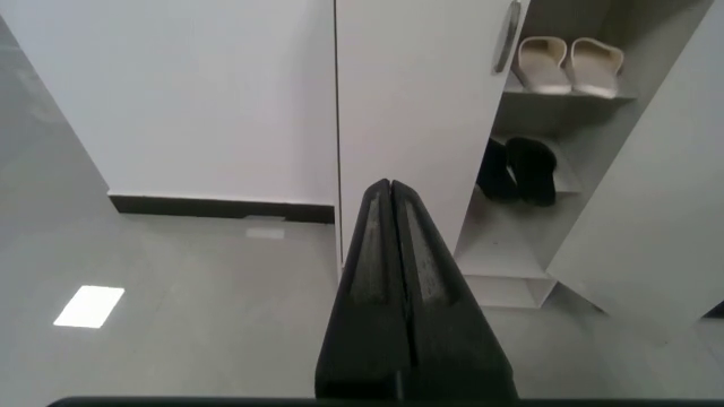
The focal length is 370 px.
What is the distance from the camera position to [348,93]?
0.578 meters

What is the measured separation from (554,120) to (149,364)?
1072 millimetres

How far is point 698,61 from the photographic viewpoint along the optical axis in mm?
524

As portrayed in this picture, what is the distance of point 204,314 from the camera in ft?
2.914

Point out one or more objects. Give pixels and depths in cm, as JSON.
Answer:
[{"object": "white slippers", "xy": [570, 66], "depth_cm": 62.5}]

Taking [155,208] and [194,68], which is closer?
[194,68]

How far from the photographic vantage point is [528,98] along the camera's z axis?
0.829 meters

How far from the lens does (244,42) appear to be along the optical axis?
0.741 meters

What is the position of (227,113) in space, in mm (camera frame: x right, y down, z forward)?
(-308, -220, 855)

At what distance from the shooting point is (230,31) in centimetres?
72.7

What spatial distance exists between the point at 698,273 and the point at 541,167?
1.049 ft

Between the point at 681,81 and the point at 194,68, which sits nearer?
the point at 681,81

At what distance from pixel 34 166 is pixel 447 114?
132.9 cm

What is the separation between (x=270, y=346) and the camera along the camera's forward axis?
33.30 inches

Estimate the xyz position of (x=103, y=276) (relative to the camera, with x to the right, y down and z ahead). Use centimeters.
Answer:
(-66.6, 17.6, 95.0)

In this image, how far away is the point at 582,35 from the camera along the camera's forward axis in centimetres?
72.9

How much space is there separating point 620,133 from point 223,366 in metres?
0.918

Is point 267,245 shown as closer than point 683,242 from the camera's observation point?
No
